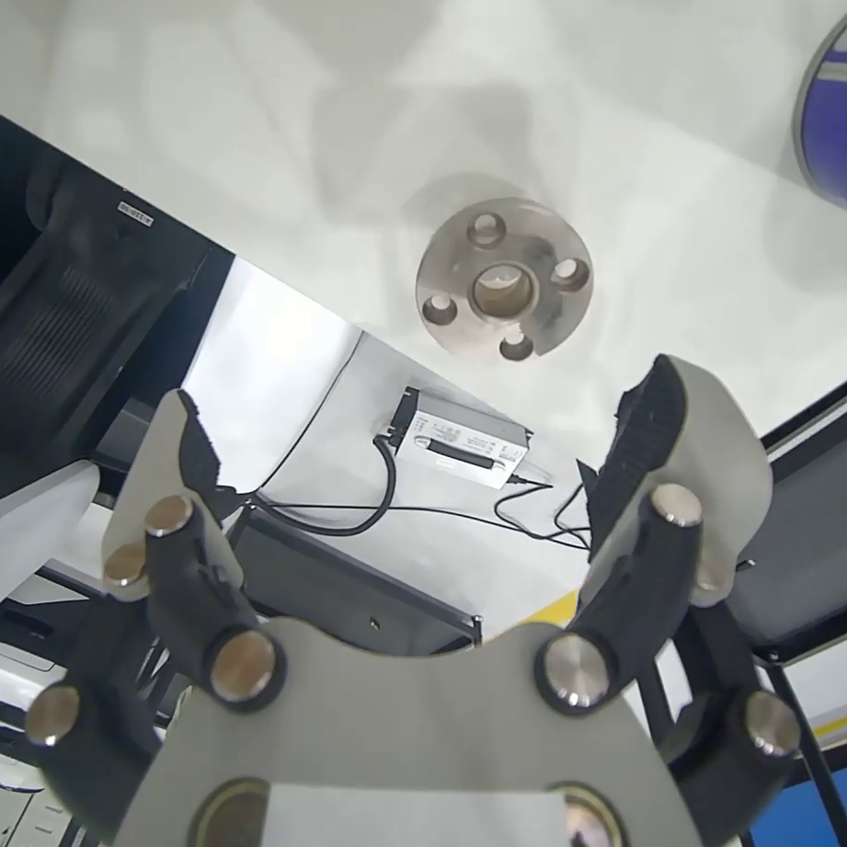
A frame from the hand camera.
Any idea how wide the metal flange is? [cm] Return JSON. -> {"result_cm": 5.5}
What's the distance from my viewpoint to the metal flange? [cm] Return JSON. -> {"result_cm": 14.0}
